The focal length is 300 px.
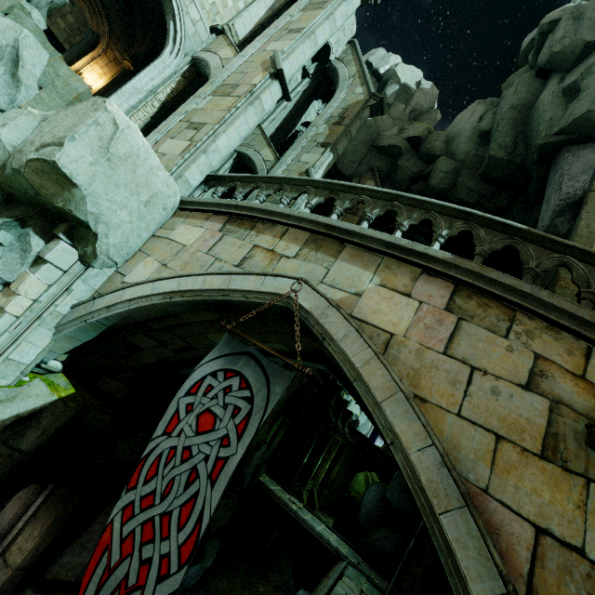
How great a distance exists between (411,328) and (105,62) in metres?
19.2

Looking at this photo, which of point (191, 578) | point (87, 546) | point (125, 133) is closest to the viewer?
point (125, 133)

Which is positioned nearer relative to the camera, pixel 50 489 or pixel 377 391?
pixel 377 391

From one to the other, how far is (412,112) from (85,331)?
26.2m

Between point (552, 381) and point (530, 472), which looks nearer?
point (530, 472)

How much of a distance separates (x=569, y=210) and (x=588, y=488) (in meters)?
11.3

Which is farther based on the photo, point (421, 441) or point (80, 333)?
point (80, 333)

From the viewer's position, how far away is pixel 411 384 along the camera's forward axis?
12.8 ft

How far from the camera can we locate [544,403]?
3.39m

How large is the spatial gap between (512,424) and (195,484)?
4.02 m

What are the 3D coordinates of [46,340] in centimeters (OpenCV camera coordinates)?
(-538, 93, 637)

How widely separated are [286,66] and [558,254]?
943cm

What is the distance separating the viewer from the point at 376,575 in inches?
566

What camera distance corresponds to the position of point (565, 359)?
11.6ft

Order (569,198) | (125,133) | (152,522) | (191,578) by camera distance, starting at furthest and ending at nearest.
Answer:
(191,578), (569,198), (125,133), (152,522)

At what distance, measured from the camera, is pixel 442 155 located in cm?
1958

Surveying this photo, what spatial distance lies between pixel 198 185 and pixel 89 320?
172 inches

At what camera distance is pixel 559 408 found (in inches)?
131

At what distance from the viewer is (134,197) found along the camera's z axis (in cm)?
632

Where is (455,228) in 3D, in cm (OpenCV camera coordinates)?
(275, -121, 520)

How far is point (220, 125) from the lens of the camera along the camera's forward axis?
810 centimetres

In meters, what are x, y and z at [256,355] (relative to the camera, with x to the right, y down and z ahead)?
(-0.65, 0.92, 4.70)

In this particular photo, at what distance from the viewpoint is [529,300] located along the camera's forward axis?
390 cm
